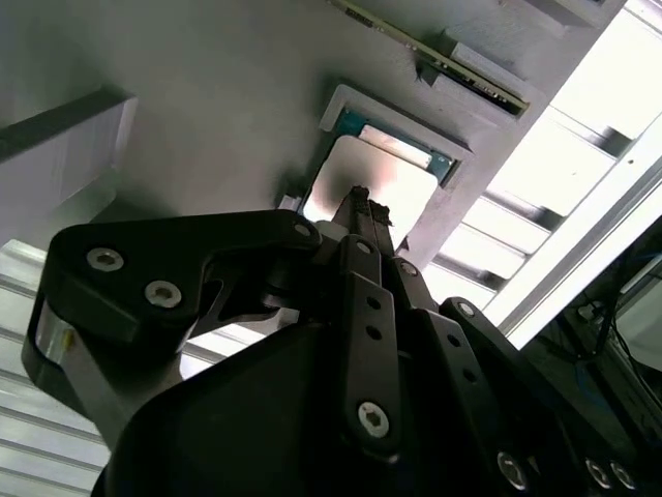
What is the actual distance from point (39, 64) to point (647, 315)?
53.94 inches

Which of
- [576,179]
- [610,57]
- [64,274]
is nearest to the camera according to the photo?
[64,274]

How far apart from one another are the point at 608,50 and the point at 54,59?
0.205m

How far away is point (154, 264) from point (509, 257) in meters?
0.170

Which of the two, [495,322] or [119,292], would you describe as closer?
[119,292]

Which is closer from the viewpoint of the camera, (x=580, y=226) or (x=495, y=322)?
(x=580, y=226)

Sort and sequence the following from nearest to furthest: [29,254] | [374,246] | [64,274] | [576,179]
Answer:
[64,274]
[374,246]
[576,179]
[29,254]

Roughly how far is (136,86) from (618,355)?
1168mm

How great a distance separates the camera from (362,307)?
8.9cm

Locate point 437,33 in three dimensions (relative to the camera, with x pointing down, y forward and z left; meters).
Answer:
(-0.074, 0.142, -0.038)

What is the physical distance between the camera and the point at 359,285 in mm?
96

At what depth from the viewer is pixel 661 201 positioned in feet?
0.586

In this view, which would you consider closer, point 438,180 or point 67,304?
point 67,304

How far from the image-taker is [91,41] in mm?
148

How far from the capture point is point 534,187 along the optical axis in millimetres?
179

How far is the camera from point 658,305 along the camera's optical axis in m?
1.075

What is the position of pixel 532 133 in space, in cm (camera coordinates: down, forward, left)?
(-4.6, 16.5, -8.2)

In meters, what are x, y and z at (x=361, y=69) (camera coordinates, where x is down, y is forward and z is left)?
(-0.064, 0.149, -0.012)

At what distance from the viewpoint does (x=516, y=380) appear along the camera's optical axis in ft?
0.311

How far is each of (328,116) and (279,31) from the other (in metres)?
0.034

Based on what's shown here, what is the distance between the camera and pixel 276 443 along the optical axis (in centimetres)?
6.1

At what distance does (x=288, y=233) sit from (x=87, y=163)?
89mm

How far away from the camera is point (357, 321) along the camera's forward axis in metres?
0.083
